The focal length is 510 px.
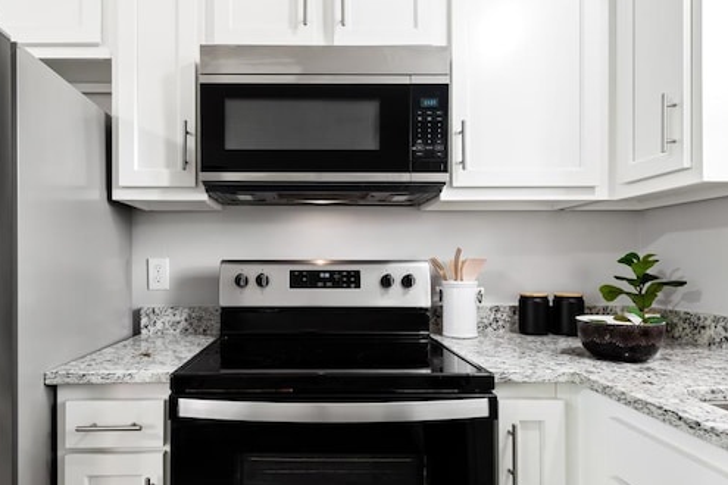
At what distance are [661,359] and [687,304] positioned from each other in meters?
0.43

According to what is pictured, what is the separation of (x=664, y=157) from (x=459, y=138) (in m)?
0.55

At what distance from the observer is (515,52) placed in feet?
5.50

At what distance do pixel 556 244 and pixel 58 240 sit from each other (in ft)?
5.64

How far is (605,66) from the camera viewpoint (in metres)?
1.69

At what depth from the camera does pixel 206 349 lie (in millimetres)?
1575

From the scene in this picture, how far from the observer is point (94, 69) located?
1702mm

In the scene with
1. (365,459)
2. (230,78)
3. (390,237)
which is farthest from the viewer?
(390,237)

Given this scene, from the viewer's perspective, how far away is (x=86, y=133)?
4.73ft

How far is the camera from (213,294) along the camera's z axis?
1.93 m

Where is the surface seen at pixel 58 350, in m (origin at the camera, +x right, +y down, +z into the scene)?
(-0.80, 0.28, 1.26)

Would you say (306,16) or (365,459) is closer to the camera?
(365,459)

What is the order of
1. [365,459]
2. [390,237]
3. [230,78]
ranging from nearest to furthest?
1. [365,459]
2. [230,78]
3. [390,237]

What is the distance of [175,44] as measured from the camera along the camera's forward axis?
158 cm

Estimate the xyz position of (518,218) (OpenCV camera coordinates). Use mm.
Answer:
(589, -93, 2026)

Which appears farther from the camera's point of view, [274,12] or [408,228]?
[408,228]

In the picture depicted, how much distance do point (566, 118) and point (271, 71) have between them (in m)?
0.94

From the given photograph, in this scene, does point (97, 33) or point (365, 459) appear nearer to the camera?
point (365, 459)

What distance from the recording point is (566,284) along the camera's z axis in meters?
2.04

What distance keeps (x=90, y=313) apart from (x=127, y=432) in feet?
1.38

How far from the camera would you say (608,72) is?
1.70 m

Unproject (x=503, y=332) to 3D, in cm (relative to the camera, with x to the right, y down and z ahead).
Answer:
(52, 34, 196)

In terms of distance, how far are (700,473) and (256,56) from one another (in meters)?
1.46
